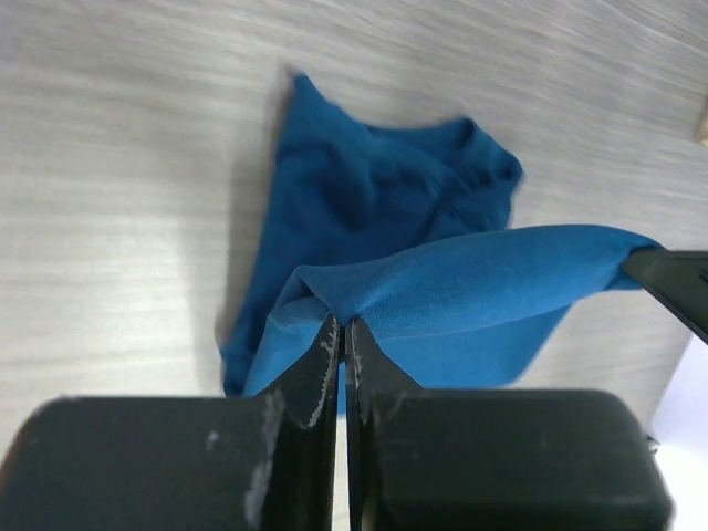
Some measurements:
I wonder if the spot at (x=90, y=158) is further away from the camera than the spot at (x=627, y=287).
No
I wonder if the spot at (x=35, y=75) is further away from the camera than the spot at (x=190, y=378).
No
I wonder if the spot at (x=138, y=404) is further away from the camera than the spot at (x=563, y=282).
No
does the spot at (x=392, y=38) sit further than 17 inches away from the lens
No
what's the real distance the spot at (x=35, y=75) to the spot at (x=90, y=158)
1.5 inches
